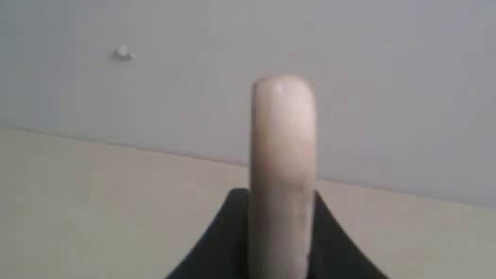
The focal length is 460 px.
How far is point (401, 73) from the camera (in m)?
0.42
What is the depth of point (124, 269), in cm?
39.9
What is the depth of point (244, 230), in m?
0.09
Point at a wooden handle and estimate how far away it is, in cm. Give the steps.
Pixel: (283, 112)
Endpoints: (249, 206), (313, 208)
Span in the image = sqrt((313 - 249)**2 + (208 - 206)**2) = 64 px
Physical span ~ 1.2 cm
Distance from the camera = focal length * physical span / span in the image = 460 * 1.2 / 64 = 8.6 cm
